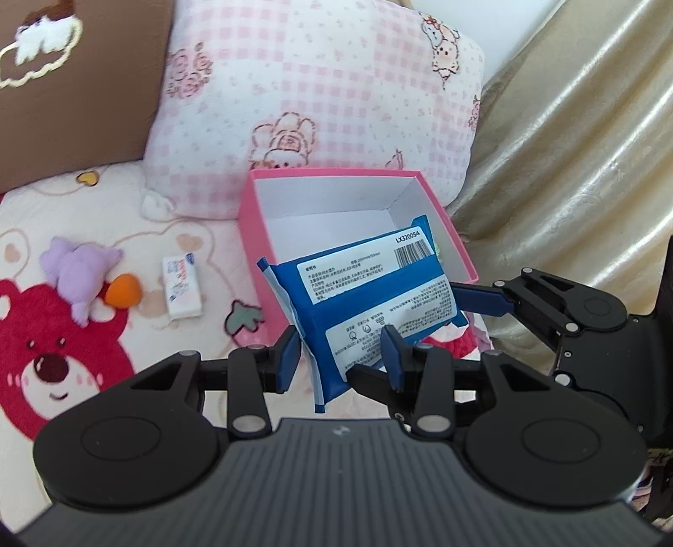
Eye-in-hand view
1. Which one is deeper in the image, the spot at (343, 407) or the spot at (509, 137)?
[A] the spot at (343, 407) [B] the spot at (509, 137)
[B]
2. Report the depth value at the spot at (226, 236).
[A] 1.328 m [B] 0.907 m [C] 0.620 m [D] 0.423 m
[D]
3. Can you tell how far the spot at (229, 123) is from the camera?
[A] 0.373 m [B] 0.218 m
[A]
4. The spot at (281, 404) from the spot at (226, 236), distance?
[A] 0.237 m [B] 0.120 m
[A]
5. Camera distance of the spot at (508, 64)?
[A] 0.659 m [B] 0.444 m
[A]
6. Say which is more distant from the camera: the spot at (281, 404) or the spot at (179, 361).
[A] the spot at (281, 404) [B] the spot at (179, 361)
[A]
